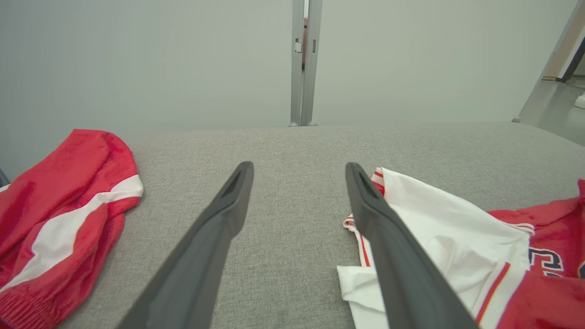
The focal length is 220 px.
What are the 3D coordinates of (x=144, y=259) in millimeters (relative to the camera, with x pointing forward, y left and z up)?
(195, 131, -91)

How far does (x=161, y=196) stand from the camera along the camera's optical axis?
10.22 inches

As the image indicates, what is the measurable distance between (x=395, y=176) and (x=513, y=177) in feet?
0.73

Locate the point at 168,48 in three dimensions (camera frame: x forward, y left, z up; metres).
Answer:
(0.590, 0.329, 0.293)

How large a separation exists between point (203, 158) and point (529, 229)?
1.252 ft

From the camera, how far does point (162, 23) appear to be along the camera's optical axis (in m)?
0.56

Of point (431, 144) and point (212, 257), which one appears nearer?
point (212, 257)

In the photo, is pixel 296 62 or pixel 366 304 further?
pixel 296 62

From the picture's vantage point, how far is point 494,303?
0.16m

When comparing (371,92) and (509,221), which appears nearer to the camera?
(509,221)

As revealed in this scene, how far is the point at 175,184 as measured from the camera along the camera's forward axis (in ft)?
0.91

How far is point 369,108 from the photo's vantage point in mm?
793

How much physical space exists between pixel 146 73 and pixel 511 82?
1280 millimetres

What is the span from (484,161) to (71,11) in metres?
0.92

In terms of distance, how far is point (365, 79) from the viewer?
2.401ft

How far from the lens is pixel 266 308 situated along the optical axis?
6.59 inches

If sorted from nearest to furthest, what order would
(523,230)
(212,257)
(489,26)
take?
(212,257), (523,230), (489,26)

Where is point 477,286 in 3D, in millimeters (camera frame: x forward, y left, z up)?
(168, -146, -101)

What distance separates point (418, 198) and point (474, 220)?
52 millimetres

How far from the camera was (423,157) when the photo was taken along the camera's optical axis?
34.4 cm

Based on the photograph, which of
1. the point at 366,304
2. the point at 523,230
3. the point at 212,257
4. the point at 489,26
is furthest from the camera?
the point at 489,26

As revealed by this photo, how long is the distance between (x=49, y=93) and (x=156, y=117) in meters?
0.28

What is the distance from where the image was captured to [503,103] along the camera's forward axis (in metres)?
0.88
